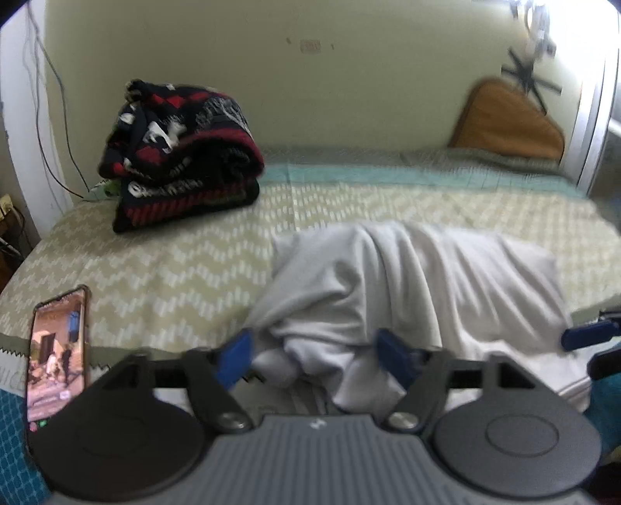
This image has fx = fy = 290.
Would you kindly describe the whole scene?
A two-armed gripper with blue pads is in front of a bed with a patterned cover, where a crumpled white cloth lies in the middle. Dark red-and-white patterned knitwear sits at the back left, and a brown, cushion-like item rests against the pale wall at the back right. A phone with its screen lit is at the left edge.
Check which of the bed at pixel (162, 264) and the white garment at pixel (419, 280) is farther from the camera.
The bed
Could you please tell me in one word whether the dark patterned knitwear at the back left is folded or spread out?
Folded
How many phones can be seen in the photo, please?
There is one phone in the photo.
Compute the depth of the orange cushion at pixel (509, 124) in camera coordinates. Use cm.
50.5 cm
